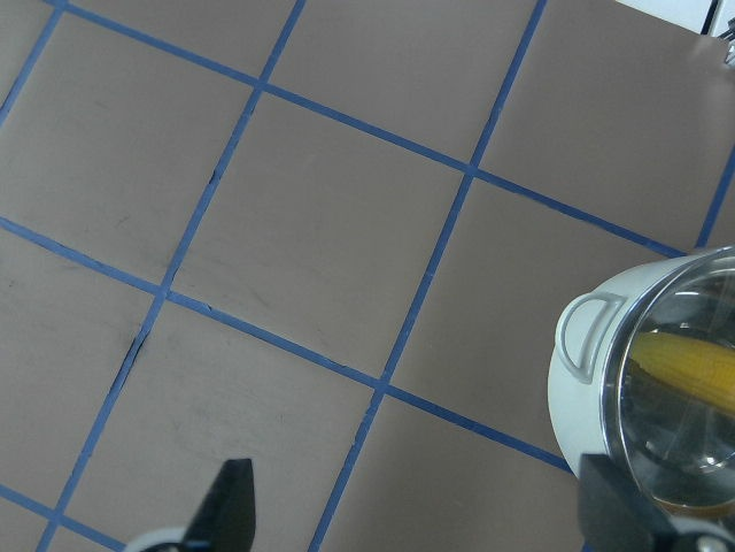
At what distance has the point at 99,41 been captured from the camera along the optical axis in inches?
22.48

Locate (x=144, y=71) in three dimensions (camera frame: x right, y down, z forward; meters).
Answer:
(-0.244, -0.217, 0.566)

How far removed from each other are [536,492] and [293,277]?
1.040 feet

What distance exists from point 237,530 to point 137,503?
46.0cm

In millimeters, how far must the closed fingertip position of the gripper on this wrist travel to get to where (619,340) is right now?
297

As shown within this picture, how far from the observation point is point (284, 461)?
51.7 cm

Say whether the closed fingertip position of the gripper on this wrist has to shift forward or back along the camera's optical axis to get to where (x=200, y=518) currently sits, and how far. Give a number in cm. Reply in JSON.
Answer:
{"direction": "back", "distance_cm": 4.5}

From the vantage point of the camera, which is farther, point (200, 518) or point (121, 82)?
point (121, 82)

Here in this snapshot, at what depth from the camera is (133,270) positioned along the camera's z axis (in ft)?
1.773

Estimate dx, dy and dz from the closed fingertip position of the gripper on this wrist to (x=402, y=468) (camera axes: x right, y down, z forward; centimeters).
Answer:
(1.7, 12.9, 35.5)

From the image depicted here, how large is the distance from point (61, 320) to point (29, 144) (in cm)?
19.1

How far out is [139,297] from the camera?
0.537 meters

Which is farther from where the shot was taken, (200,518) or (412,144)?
(412,144)

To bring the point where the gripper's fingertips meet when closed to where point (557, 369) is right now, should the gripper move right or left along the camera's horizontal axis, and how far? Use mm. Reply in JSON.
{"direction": "right", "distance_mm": 154}

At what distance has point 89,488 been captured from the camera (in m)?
0.515

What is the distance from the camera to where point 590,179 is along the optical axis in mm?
548

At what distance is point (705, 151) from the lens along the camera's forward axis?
0.551 meters

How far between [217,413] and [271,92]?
1.097 ft

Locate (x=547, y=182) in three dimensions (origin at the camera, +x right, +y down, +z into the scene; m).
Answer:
(0.180, -0.096, 0.548)

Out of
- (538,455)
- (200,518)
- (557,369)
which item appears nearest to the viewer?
(200,518)

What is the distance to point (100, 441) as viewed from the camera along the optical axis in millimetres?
520

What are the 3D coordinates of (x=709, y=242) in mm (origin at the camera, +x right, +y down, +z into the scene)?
(343, -34, 540)

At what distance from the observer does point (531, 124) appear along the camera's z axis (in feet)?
1.823

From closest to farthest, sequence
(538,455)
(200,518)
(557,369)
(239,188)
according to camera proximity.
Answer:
1. (200,518)
2. (557,369)
3. (538,455)
4. (239,188)

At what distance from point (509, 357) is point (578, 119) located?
0.259 metres

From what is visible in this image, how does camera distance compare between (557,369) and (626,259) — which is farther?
(626,259)

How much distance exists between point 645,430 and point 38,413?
57.7 cm
